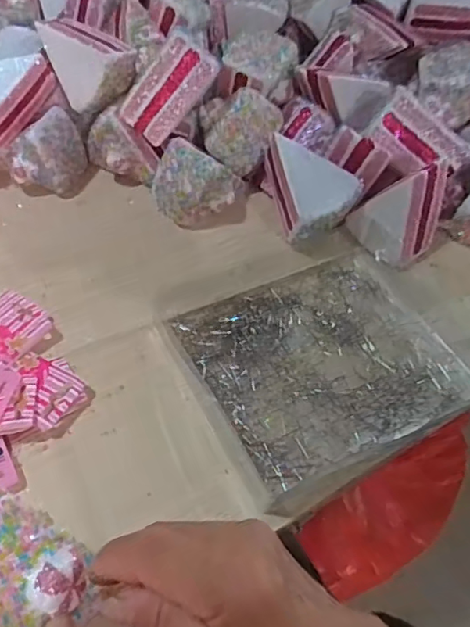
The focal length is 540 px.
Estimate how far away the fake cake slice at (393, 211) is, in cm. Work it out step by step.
Opposite edges: (347, 229), (447, 166)
Real span ≈ 10.1 cm
Span in the image = √((447 − 347)² + (229 − 166)²) = 118 px
Depth = focal length × real span / span in the image = 540 × 10.1 / 118 = 46.2 cm
